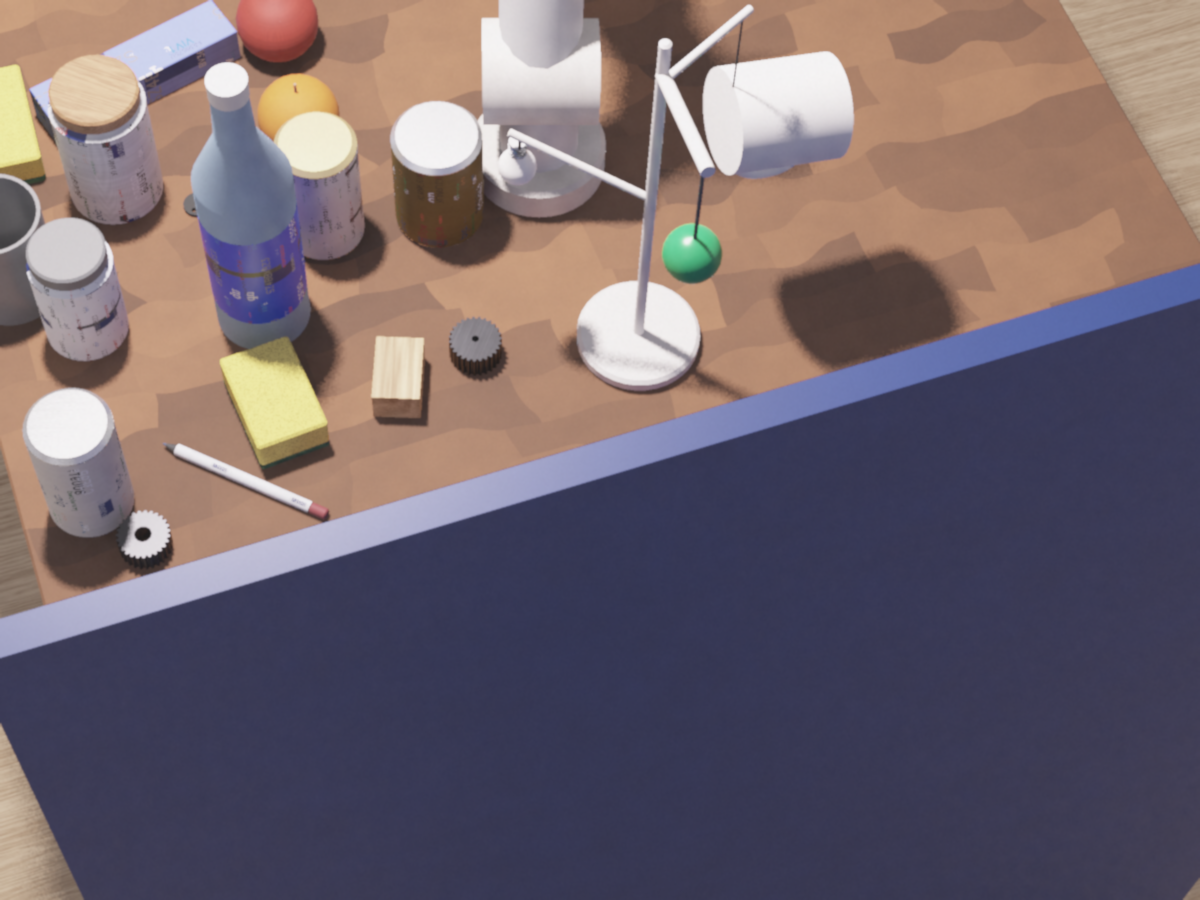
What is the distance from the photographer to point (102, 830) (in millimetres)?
1332

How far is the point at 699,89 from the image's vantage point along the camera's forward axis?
2054 millimetres

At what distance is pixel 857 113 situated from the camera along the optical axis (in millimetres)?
2047

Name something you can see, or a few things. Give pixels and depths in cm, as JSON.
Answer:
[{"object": "sponge", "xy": [275, 402], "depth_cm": 184.1}, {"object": "can", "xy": [437, 174], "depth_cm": 186.8}]

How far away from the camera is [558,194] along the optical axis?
1.95m

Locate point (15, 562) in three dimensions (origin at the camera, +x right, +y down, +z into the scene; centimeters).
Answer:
(-69.8, 13.4, 280.4)

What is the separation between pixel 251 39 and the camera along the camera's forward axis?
6.599 ft

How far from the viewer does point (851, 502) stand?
4.297ft

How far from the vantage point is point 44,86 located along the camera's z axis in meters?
1.99

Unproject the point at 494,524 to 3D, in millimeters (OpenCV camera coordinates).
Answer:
(-53, 37, 1180)

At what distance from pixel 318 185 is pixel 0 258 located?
0.25 meters

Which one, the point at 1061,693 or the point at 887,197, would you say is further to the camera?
the point at 887,197

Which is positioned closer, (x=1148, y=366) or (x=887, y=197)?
(x=1148, y=366)

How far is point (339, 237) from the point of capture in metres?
1.93

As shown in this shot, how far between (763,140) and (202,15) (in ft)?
1.85

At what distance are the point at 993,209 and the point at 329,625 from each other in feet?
3.18

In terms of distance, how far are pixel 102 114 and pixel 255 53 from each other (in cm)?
21.7

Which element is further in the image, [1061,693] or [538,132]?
[538,132]
